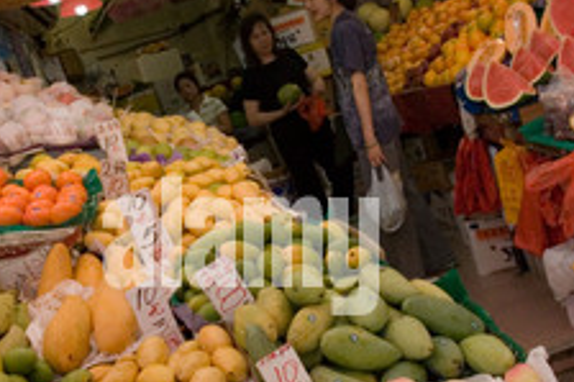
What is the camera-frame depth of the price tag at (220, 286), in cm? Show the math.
Edges: (197, 272), (233, 322)
Physical span parallel to the image plane ≈ 17.7 cm
Apparent span = √((233 − 197)² + (322 − 272)²) = 62 px
Focal length ≈ 840 px
Depth = focal length × physical span / apparent span = 840 × 17.7 / 62 = 239.8 cm
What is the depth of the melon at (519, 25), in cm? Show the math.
Edges: (515, 3), (515, 54)
Physical span parallel to the image plane ≈ 30.3 cm
Apparent span = 54 − 3 = 51 px
Depth = focal length × physical span / apparent span = 840 × 30.3 / 51 = 499.1 cm
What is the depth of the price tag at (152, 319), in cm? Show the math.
Edges: (150, 286), (170, 346)
Physical span parallel to the image plane ≈ 18.4 cm
Apparent span = √((170 − 150)² + (346 − 286)²) = 63 px
Depth = focal length × physical span / apparent span = 840 × 18.4 / 63 = 245.3 cm
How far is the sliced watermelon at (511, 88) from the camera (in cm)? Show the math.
Edges: (482, 88), (534, 88)
Physical span parallel to the image plane ≈ 30.1 cm
Apparent span = 534 − 482 = 52 px
Depth = focal length × physical span / apparent span = 840 × 30.1 / 52 = 486.2 cm
